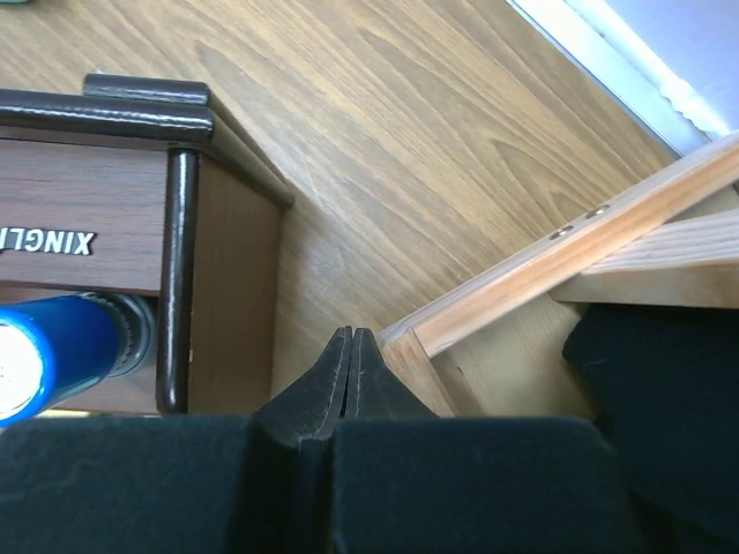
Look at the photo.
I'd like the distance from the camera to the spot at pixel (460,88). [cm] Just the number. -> 25.8
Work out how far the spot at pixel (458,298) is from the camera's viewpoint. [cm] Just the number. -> 20.8
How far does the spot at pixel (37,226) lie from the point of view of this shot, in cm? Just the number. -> 12.1
